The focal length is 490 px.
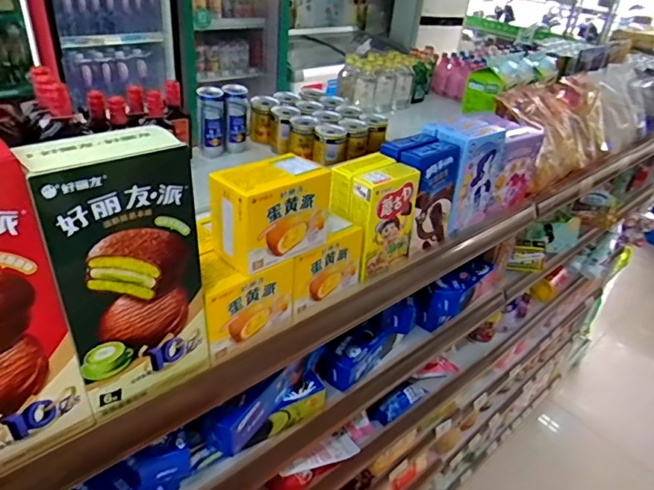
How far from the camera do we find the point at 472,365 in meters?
1.045

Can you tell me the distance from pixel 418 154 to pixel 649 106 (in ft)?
4.026

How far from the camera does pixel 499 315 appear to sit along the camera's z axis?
116.3cm

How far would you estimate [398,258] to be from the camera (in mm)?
668

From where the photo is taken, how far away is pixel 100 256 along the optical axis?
1.176ft

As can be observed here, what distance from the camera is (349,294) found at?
0.629 metres

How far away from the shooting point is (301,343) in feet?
2.029

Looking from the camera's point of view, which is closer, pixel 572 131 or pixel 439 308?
pixel 439 308

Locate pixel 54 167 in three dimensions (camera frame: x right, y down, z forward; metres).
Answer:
(-0.175, -0.050, 0.315)

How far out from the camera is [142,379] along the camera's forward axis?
431 mm

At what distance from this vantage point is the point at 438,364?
0.984m

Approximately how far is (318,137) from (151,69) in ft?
5.657

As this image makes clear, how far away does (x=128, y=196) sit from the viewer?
353mm

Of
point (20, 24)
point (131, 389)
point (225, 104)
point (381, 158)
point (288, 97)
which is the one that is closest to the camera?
point (131, 389)

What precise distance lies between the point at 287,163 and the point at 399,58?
0.867 meters

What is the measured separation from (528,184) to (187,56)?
1.983 m

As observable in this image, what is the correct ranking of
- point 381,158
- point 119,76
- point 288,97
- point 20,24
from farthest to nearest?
point 119,76 > point 20,24 > point 288,97 > point 381,158

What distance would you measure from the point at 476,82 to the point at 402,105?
0.414 meters

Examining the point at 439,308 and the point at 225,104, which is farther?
the point at 225,104

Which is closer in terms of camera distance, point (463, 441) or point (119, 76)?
point (463, 441)

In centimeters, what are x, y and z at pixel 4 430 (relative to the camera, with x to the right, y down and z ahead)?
(-23.9, 13.7, 36.2)

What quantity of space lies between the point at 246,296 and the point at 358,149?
61.5 centimetres

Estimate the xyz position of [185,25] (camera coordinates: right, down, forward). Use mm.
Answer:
(-657, -1021, 2271)
